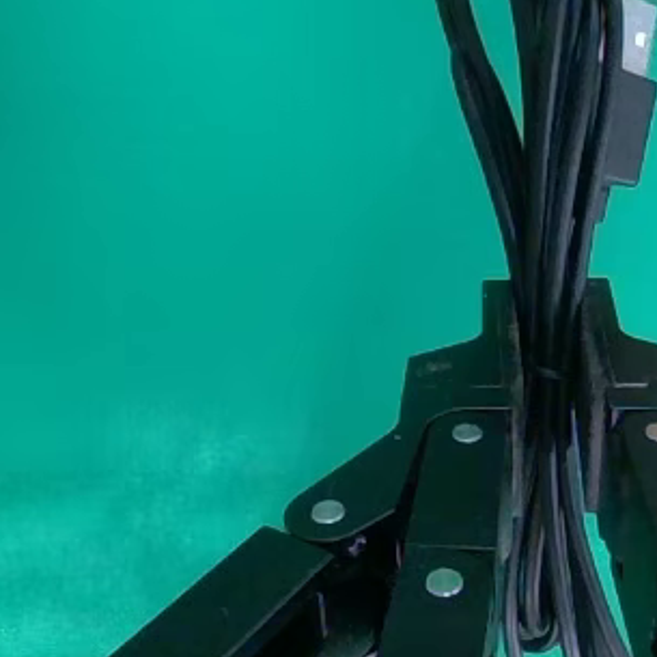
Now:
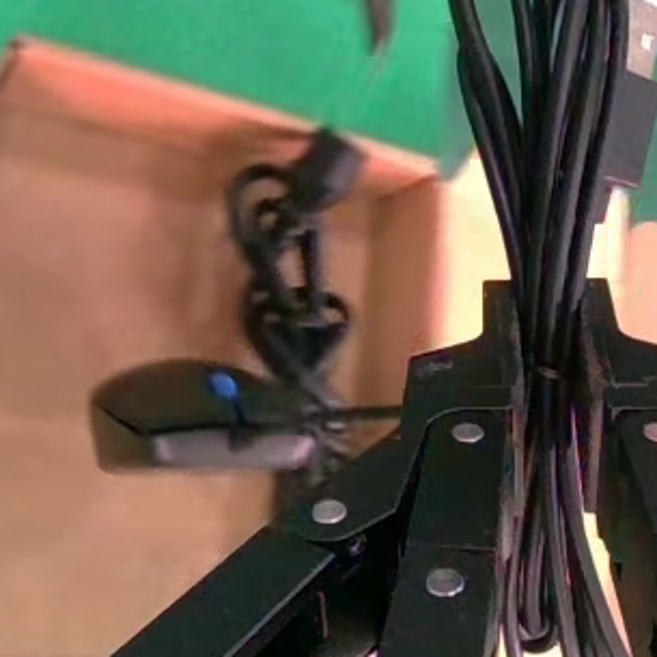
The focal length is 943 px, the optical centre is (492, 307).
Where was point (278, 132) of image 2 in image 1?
out of view
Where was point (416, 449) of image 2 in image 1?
on the gripper
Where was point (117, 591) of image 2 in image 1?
out of view
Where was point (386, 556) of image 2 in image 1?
on the gripper
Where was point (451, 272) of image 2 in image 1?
out of view
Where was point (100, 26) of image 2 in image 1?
out of view
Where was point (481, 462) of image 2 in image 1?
on the gripper
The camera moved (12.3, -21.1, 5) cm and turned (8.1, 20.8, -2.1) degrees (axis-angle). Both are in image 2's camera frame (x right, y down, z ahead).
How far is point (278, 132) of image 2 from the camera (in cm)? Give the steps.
In image 1: out of view, so can't triangulate
Depth by eye ≈ 36.0 cm
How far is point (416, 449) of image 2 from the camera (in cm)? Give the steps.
In image 1: it moves with the camera, so can't triangulate
Depth by eye ≈ 11.5 cm
